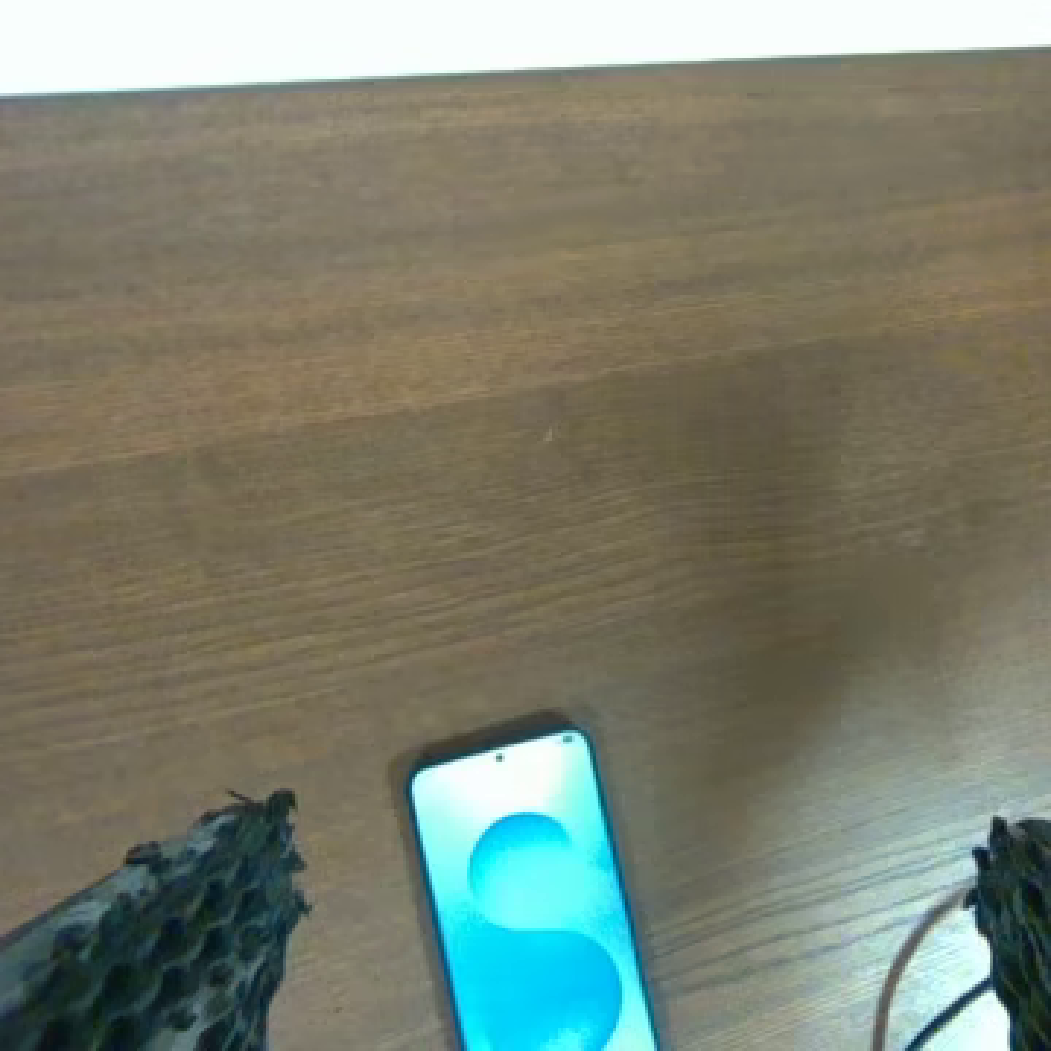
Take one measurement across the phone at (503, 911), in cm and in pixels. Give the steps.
Real span ≈ 7.5 cm
Edges: (435, 926), (623, 885)
Span in the image = √((623 − 435)² + (926 − 885)²) = 192 px
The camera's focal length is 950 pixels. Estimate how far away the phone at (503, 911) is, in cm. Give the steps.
Depth = focal length × real span ÷ span in the image = 950 × 7.5 ÷ 192 = 37.1 cm
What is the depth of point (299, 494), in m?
0.379
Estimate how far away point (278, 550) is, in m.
0.374
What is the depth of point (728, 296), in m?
0.448
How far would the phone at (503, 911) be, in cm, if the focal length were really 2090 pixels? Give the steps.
Depth = focal length × real span ÷ span in the image = 2090 × 7.5 ÷ 192 = 81.6 cm
